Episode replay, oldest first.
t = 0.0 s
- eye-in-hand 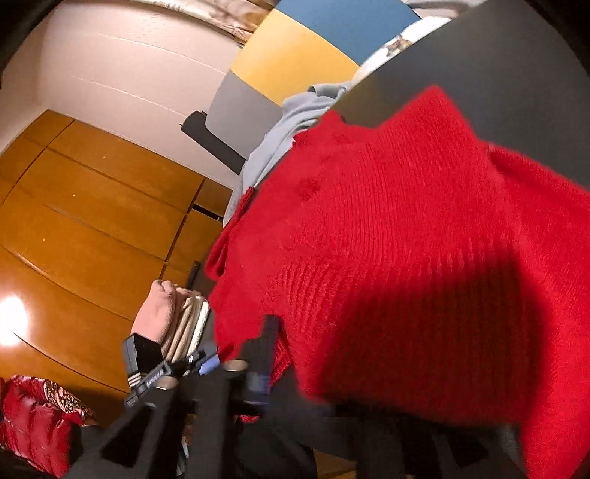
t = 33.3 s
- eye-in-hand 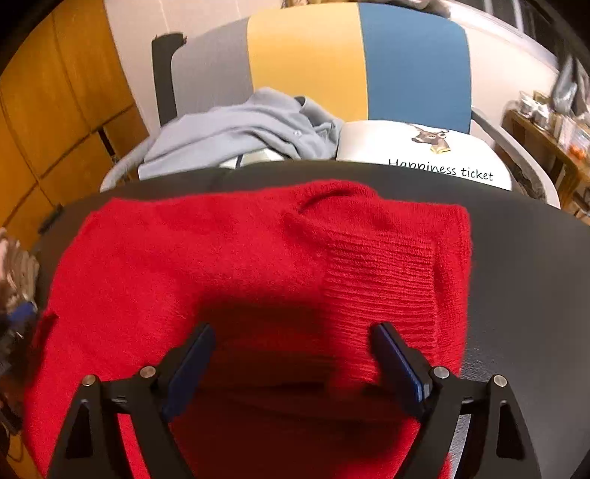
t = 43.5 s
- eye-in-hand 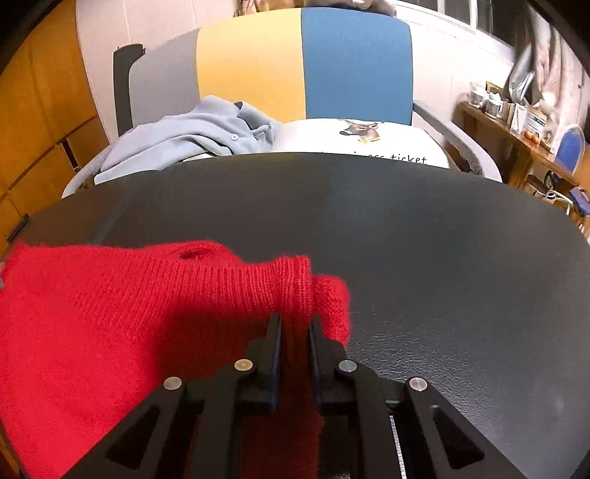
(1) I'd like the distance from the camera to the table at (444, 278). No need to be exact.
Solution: Around 16cm.
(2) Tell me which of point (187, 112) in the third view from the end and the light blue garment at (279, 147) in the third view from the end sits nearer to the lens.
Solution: Should be the light blue garment at (279, 147) in the third view from the end.
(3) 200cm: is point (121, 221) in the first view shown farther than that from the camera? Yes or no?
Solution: no
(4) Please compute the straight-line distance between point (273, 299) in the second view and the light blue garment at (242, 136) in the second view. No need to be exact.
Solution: Straight line: 54cm.
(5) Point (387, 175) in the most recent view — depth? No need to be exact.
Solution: Its depth is about 26cm.
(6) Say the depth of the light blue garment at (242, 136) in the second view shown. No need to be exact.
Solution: Close to 55cm.
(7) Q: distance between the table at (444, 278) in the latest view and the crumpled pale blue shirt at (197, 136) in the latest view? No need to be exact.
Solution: roughly 65cm
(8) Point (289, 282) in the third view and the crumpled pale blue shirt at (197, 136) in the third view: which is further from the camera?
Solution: The more distant is the crumpled pale blue shirt at (197, 136) in the third view.
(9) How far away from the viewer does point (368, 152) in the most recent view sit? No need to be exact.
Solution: Depth: 49cm.
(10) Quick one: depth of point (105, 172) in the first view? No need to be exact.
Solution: About 115cm.
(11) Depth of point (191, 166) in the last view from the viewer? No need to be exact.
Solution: Point (191, 166) in the last view sits about 32cm away.
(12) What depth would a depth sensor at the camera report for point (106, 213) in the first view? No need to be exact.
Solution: 106cm.
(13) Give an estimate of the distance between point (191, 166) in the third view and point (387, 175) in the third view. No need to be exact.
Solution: The distance is about 28cm.
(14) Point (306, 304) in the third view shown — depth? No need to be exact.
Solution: Point (306, 304) in the third view shown sits about 12cm away.
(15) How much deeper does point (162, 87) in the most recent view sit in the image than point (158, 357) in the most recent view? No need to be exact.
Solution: Depth difference is 54cm.
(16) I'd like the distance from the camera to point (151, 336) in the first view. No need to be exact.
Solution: Looks like 45cm.
